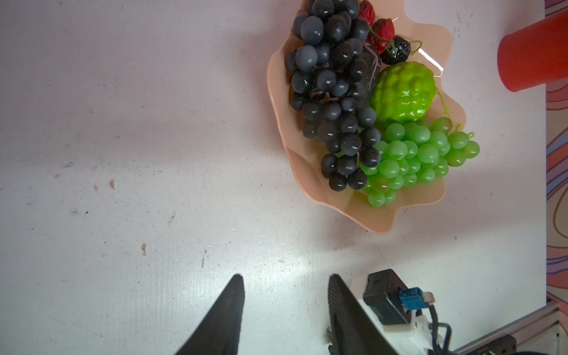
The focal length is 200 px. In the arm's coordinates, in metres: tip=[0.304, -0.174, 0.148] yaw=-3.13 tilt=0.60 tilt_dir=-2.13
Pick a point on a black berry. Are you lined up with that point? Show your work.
Black berry: at (398, 50)
Spot straight below the gripper: (240, 227)
Error right in the image: about 0.163 m
Error up in the image: about 0.184 m
Image right, in the arm's axes = (cos(yaw), sin(yaw)) = (cos(-3.13), sin(-3.13)) = (-1.000, -0.012)
Image up, in the arm's axes = (-sin(yaw), cos(yaw)) = (0.012, -1.000)
Move = error right * image right + error up * image up = 0.163 * (-1.000, -0.012) + 0.184 * (0.012, -1.000) = (-0.161, -0.186) m
New position = tip + move = (0.304, -0.174) + (-0.161, -0.186) = (0.143, -0.360) m
Length of the move = sqrt((-0.161)^2 + (-0.186)^2) = 0.246 m
Lined up (within 0.02 m)? 0.246 >= 0.02, so no
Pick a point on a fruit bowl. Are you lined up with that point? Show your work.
Fruit bowl: at (384, 221)
Spot straight below the gripper: (240, 227)
Error right in the image: about 0.143 m
Error up in the image: about 0.007 m
Image right, in the arm's axes = (cos(yaw), sin(yaw)) = (cos(-3.13), sin(-3.13)) = (-1.000, -0.012)
Image up, in the arm's axes = (-sin(yaw), cos(yaw)) = (0.012, -1.000)
Move = error right * image right + error up * image up = 0.143 * (-1.000, -0.012) + 0.007 * (0.012, -1.000) = (-0.143, -0.009) m
New position = tip + move = (0.304, -0.174) + (-0.143, -0.009) = (0.161, -0.183) m
Length of the move = sqrt((-0.143)^2 + (-0.009)^2) = 0.143 m
Lined up (within 0.02 m)? 0.143 >= 0.02, so no
